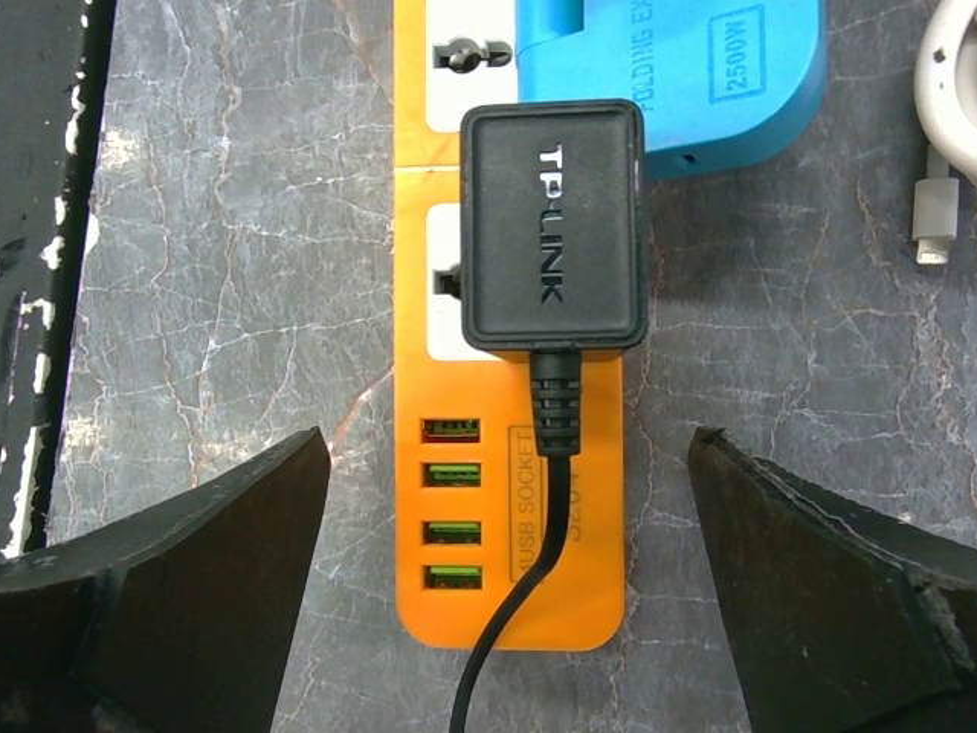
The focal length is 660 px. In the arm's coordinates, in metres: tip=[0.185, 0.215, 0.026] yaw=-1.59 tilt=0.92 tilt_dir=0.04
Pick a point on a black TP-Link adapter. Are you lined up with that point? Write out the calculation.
Black TP-Link adapter: at (551, 229)
Going straight down, the gripper lands at: (507, 442)
Error right in the picture ≈ 0.011 m
Error up in the picture ≈ 0.034 m
Picture right, in the arm's axes = (cos(yaw), sin(yaw)) = (cos(-1.59), sin(-1.59)) = (-0.019, -1.000)
Picture up, in the arm's axes = (-sin(yaw), cos(yaw)) = (1.000, -0.019)
Move = error right * picture right + error up * picture up = 0.011 * (-0.019, -1.000) + 0.034 * (1.000, -0.019) = (0.034, -0.012) m
Goal = tip + move = (0.185, 0.215) + (0.034, -0.012) = (0.219, 0.203) m
Distance to move = sqrt(0.034^2 + (-0.012)^2) = 0.036 m
Lined up (within 0.02 m)? 0.036 >= 0.02, so no
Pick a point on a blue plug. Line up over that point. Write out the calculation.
Blue plug: at (696, 63)
Going straight down, the gripper lands at: (507, 442)
Error right in the picture ≈ 0.035 m
Error up in the picture ≈ 0.067 m
Picture right, in the arm's axes = (cos(yaw), sin(yaw)) = (cos(-1.59), sin(-1.59)) = (-0.019, -1.000)
Picture up, in the arm's axes = (-sin(yaw), cos(yaw)) = (1.000, -0.019)
Move = error right * picture right + error up * picture up = 0.035 * (-0.019, -1.000) + 0.067 * (1.000, -0.019) = (0.066, -0.036) m
Goal = tip + move = (0.185, 0.215) + (0.066, -0.036) = (0.251, 0.179) m
Distance to move = sqrt(0.066^2 + (-0.036)^2) = 0.075 m
Lined up to begin with (within 0.02 m)? 0.075 >= 0.02, so no
